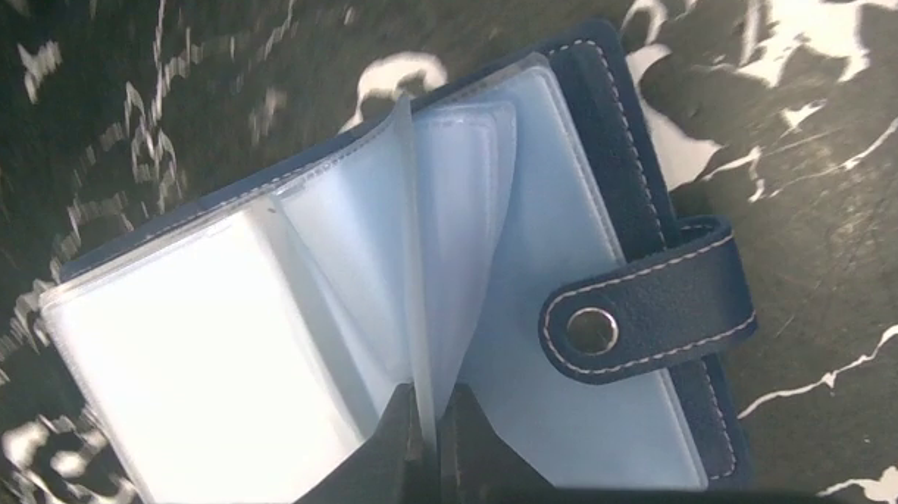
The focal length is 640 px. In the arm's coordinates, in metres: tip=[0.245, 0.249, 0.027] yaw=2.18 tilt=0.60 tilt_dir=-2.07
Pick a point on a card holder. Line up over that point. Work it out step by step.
Card holder: at (463, 249)
Going straight down, the gripper lands at: (426, 370)
Gap right in the picture ≈ 0.015 m
Gap up in the picture ≈ 0.037 m
Picture right, in the arm's axes = (cos(yaw), sin(yaw)) = (cos(2.18), sin(2.18)) = (-0.572, 0.820)
Picture up, in the arm's axes = (-sin(yaw), cos(yaw)) = (-0.820, -0.572)
Move = gap right × picture right + gap up × picture up = 0.015 × (-0.572, 0.820) + 0.037 × (-0.820, -0.572) = (-0.039, -0.009) m
Target = tip + move = (0.245, 0.249) + (-0.039, -0.009) = (0.206, 0.240) m
Distance to move = √((-0.039)² + (-0.009)²) = 0.040 m
Lined up already (within 0.02 m)? 0.040 ≥ 0.02, so no
